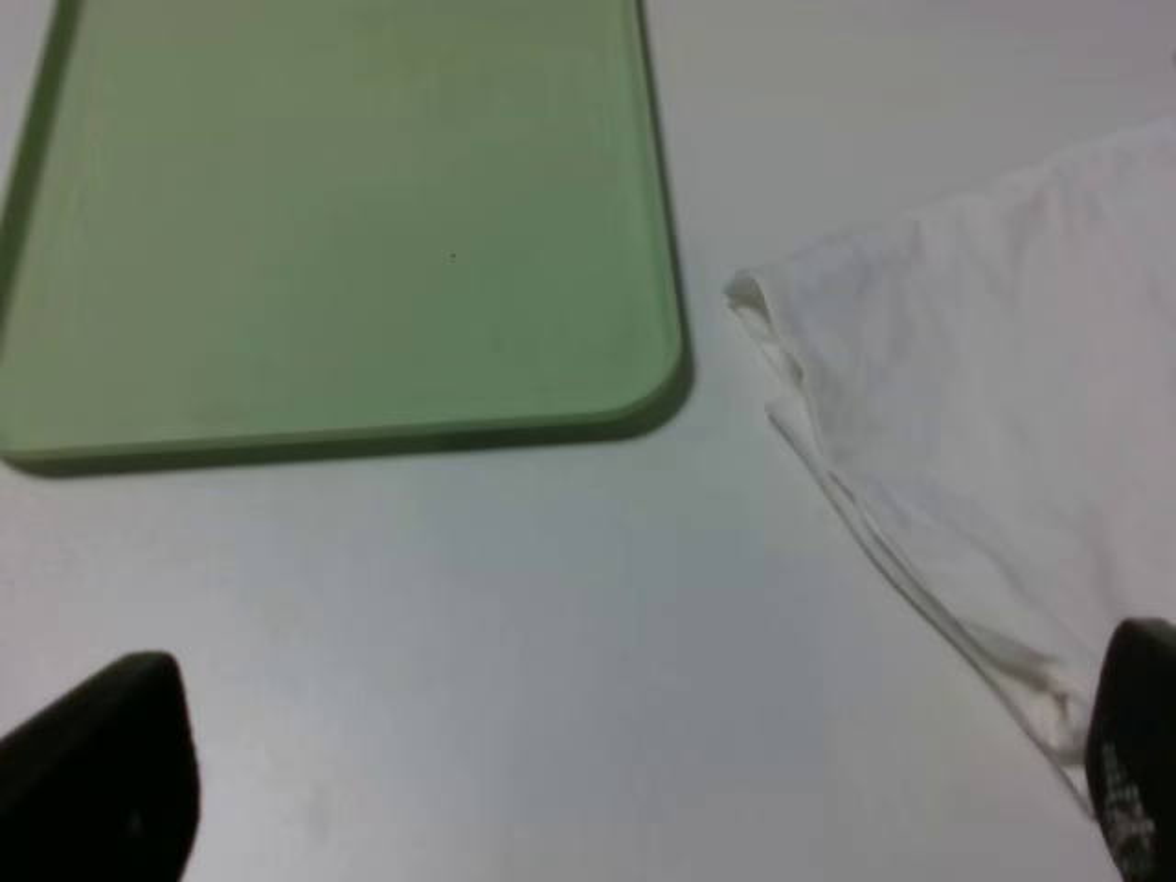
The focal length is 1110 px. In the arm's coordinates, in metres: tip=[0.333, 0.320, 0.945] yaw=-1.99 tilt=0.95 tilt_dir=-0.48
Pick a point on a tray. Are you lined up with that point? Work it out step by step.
Tray: pixel (351, 221)
Going straight down, the gripper lands: below the picture
Gap right in the picture ≈ -0.082 m
Gap up in the picture ≈ 0.278 m
Picture right, in the arm's axes = (cos(yaw), sin(yaw)) = (cos(-1.99), sin(-1.99)) = (-0.407, -0.913)
Picture up, in the arm's axes = (-sin(yaw), cos(yaw)) = (0.913, -0.407)
Move = gap right * picture right + gap up * picture up = -0.082 * (-0.407, -0.913) + 0.278 * (0.913, -0.407) = (0.287, -0.038) m
Goal = tip + move = (0.333, 0.320) + (0.287, -0.038) = (0.620, 0.282) m
Distance to move = sqrt(0.287^2 + (-0.038)^2) = 0.290 m
Lined up (within 0.02 m)? 0.290 >= 0.02, so no
